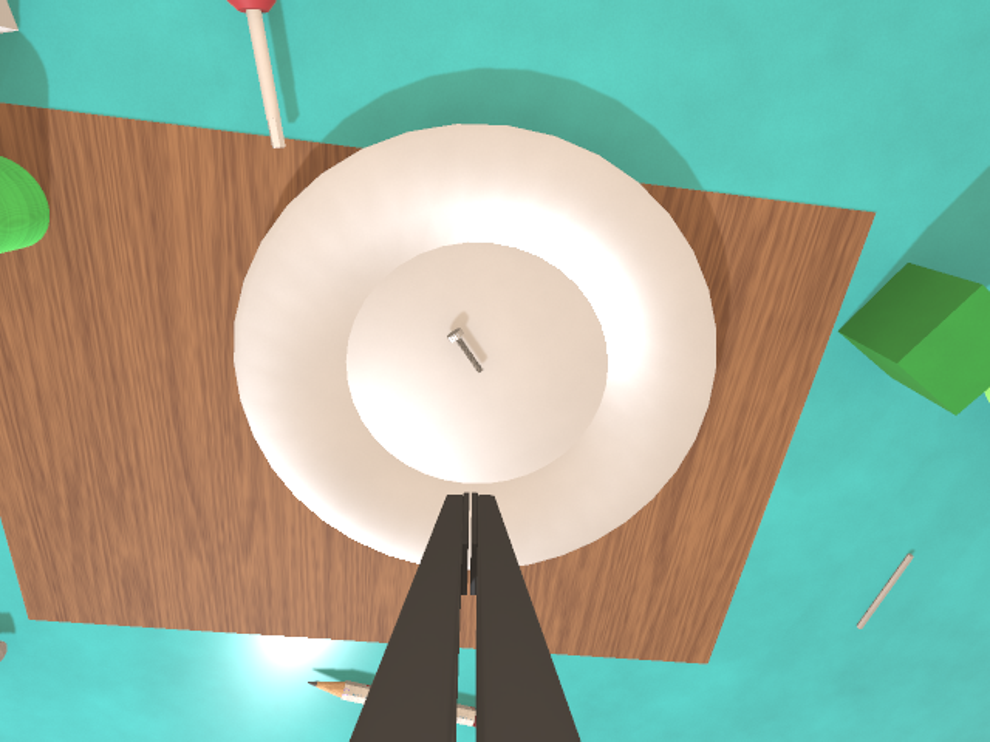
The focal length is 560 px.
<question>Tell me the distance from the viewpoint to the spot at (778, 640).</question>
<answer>331mm.</answer>
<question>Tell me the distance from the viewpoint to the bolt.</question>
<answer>244mm.</answer>
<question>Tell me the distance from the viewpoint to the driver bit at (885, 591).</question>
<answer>314mm.</answer>
